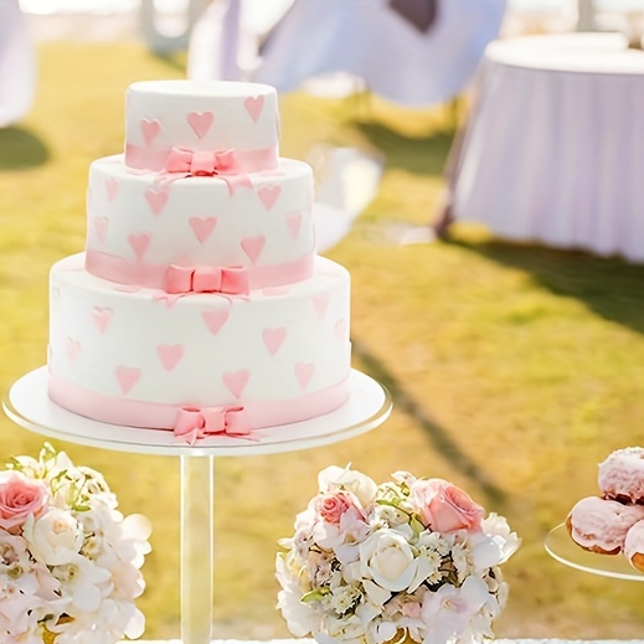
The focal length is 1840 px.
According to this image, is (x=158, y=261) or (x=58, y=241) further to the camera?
(x=58, y=241)

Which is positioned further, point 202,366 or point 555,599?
point 555,599

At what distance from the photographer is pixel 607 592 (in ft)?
14.5

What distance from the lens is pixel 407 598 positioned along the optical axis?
327 centimetres

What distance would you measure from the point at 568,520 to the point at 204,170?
0.96 metres

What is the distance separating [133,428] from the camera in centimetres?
308

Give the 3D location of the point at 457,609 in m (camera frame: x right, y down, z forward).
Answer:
(0.24, 0.51, 3.28)

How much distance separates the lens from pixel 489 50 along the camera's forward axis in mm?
4741

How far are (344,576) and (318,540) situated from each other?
0.08m

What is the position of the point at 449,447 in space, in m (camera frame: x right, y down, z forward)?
(0.32, 0.31, 4.67)

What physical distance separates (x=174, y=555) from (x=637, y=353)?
4.25ft

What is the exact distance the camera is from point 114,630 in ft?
10.6

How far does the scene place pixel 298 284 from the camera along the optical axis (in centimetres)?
315

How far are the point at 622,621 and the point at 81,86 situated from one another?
1.84 m

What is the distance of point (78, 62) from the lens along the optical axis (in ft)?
15.0

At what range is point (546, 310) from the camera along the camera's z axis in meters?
4.77

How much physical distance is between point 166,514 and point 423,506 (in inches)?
53.1

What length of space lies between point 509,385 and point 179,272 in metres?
1.88

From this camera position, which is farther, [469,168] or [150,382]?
[469,168]

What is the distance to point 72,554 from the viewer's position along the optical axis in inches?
126

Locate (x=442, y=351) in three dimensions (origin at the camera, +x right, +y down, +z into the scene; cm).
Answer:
(31, 8, 476)
